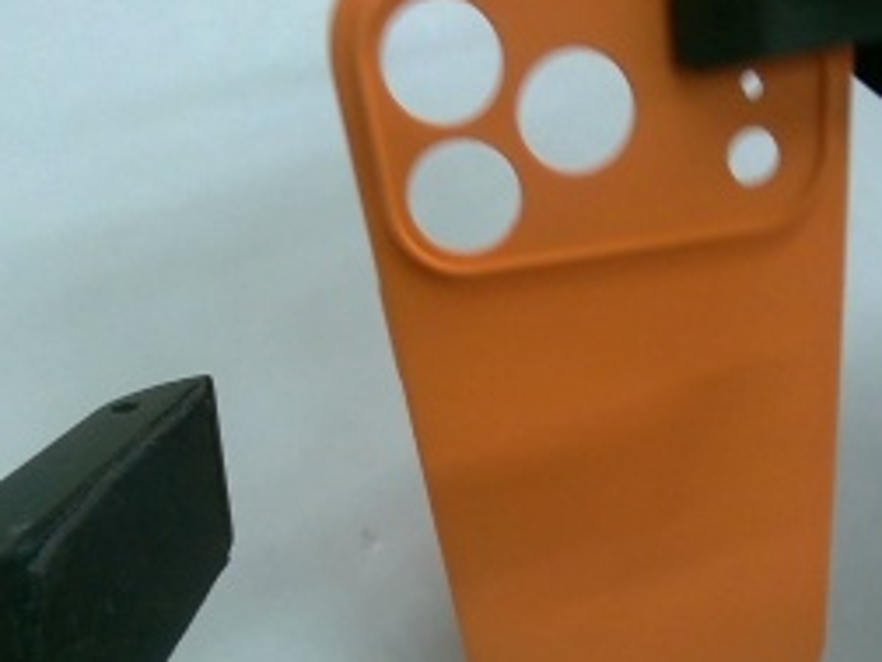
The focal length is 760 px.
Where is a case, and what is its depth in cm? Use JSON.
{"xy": [621, 432], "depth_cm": 13.2}
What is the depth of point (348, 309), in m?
0.239
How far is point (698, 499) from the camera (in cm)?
14.0
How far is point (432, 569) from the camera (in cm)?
20.2
